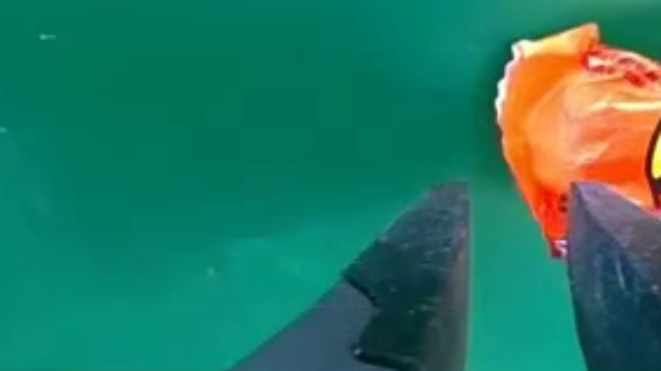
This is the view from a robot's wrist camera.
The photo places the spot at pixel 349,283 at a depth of 7.6 cm.
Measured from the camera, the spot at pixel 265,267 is 11.7 cm away.
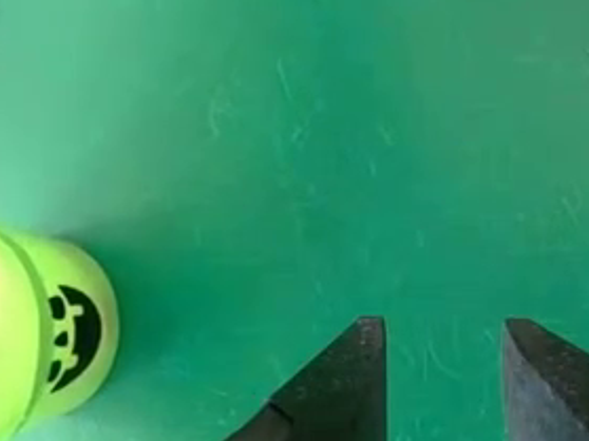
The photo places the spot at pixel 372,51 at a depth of 37.6 cm.
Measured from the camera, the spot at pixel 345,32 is 38.4 cm away.
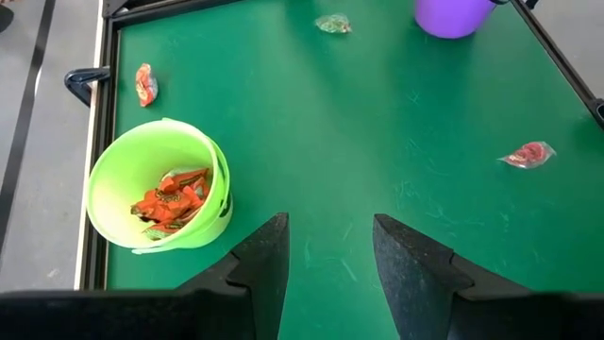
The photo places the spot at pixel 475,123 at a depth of 44.8 cm.
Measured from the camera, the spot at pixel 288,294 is 38.0 cm away.
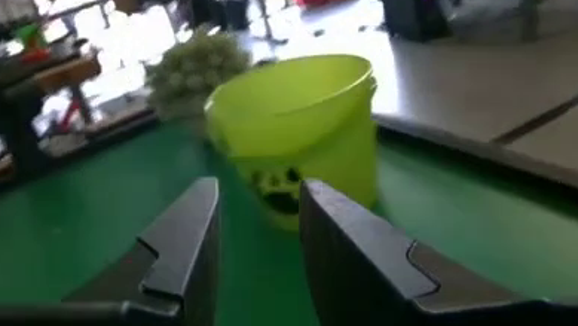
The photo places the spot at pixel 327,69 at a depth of 42.0 cm.
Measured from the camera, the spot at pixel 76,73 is 140.7 cm away.
